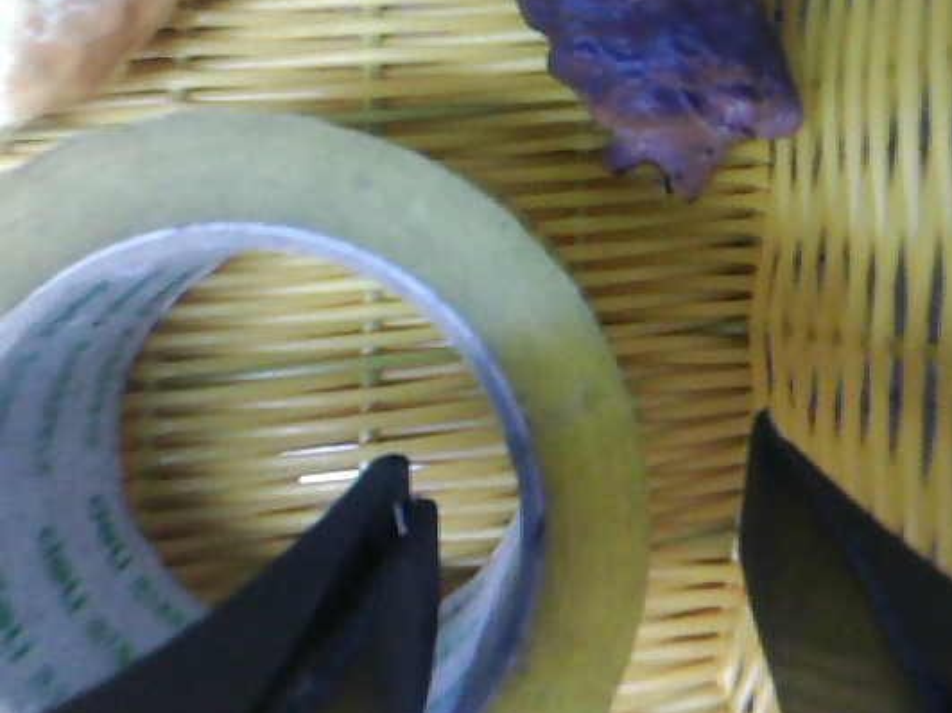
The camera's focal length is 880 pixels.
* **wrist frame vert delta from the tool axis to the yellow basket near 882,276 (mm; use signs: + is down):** -21
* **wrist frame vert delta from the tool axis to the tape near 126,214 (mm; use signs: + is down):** -38
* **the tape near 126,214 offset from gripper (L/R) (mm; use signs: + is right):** -59
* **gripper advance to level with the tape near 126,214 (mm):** 10
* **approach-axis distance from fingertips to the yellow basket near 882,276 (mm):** 33
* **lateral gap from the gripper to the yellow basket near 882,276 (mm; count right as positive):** 46
